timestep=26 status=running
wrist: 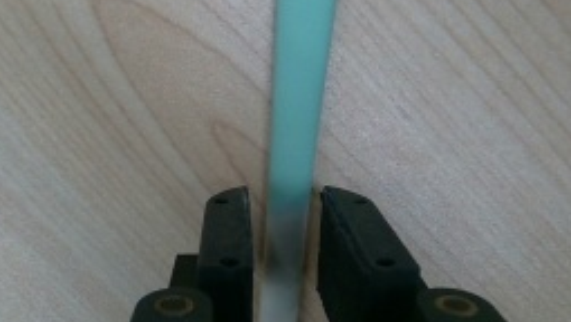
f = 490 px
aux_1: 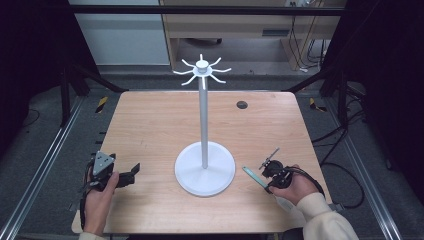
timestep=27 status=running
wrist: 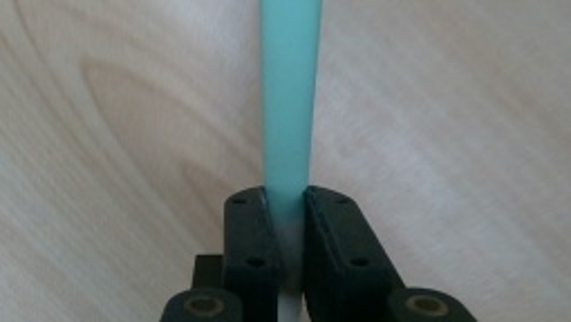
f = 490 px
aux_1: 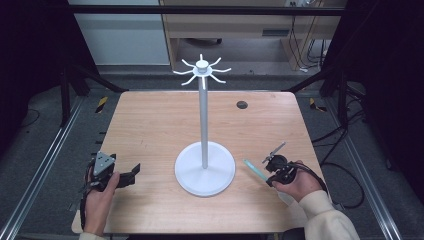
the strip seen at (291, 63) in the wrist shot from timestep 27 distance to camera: 8 cm
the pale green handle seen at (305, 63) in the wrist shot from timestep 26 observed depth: 11 cm
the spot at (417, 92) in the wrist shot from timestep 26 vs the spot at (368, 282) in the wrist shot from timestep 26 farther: The spot at (417, 92) in the wrist shot from timestep 26
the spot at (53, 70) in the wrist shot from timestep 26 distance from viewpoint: 11 cm
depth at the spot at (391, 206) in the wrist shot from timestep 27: 14 cm
